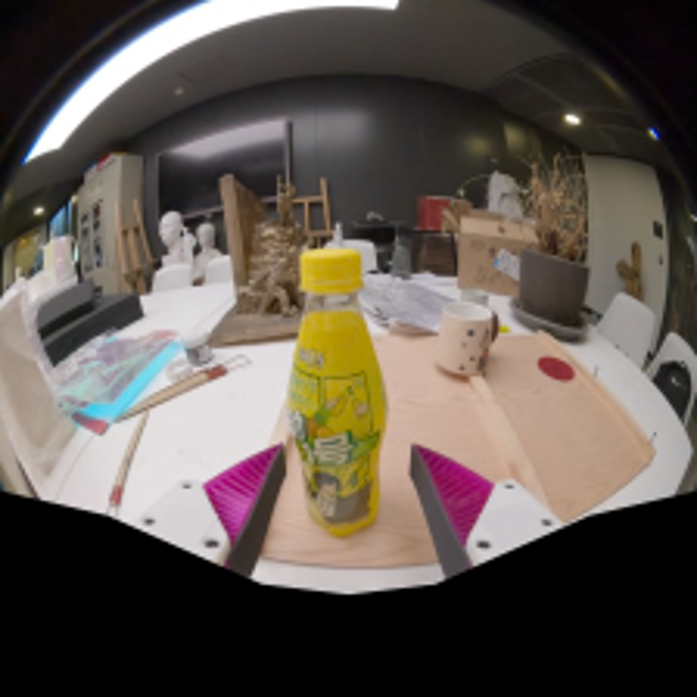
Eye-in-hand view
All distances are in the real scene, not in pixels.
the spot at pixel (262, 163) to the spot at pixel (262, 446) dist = 256 cm
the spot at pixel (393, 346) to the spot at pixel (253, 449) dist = 33 cm
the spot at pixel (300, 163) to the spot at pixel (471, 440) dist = 262 cm
